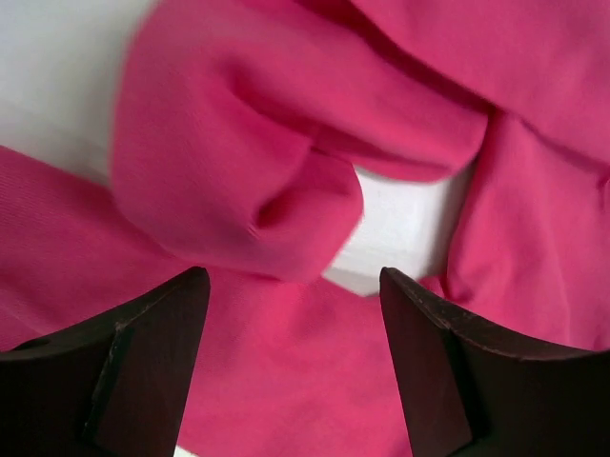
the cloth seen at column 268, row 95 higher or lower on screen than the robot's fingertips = Higher.
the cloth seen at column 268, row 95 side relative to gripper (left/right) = Left.
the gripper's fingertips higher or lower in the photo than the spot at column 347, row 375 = Higher.
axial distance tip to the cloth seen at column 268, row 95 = 85 mm.
